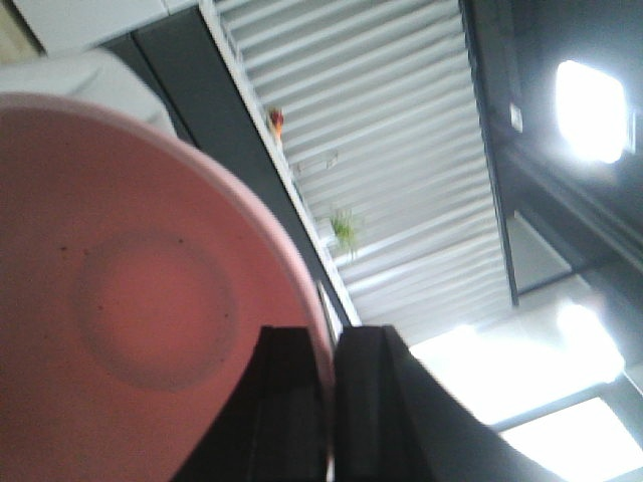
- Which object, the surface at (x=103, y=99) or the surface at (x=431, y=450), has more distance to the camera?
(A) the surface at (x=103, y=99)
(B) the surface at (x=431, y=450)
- A
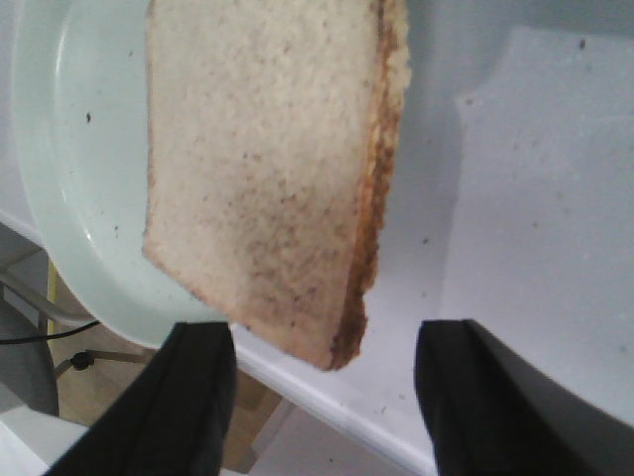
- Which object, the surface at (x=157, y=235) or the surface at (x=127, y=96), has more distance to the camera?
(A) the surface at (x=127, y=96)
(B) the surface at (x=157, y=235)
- A
